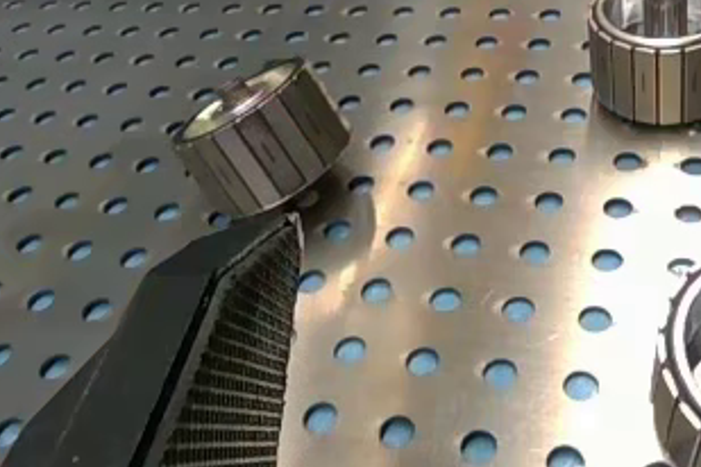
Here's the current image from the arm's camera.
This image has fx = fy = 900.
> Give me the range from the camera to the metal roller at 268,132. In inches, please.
7.8 in.
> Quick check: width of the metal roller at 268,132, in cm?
3.5 cm.
